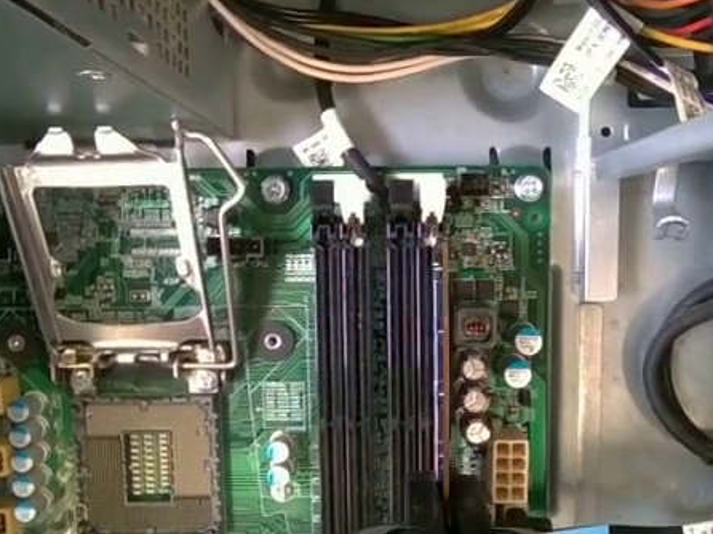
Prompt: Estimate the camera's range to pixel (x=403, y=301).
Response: about 171 millimeters

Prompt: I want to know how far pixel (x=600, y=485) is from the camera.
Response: about 194 millimeters

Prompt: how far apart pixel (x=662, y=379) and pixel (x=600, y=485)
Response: about 39 millimeters

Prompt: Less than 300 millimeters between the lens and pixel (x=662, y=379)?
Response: yes

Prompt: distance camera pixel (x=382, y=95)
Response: about 188 millimeters

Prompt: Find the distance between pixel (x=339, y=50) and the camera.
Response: about 175 millimeters

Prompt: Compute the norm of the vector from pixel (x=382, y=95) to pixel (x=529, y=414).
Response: about 104 millimeters

